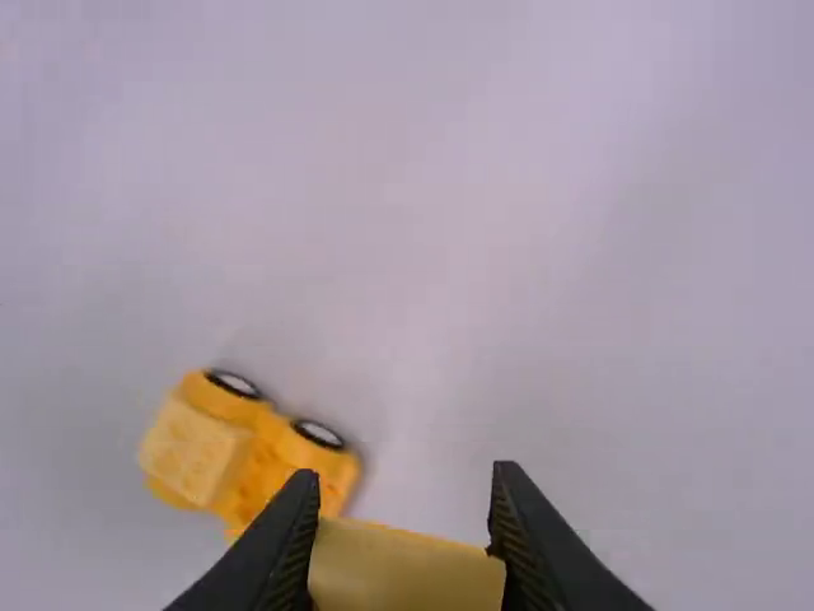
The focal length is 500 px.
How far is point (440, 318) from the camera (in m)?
0.233
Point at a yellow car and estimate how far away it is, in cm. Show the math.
Location: (219, 452)
Opposite edges: (219, 516), (277, 413)
Size in the image = √((277 - 219)² + (516 - 413)²) = 118 px
Physical size ≈ 4.8 cm
Depth = focal length · physical size / size in the image = 500 · 4.8 / 118 = 20.3 cm
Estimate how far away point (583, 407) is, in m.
0.215
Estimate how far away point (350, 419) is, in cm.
23.4
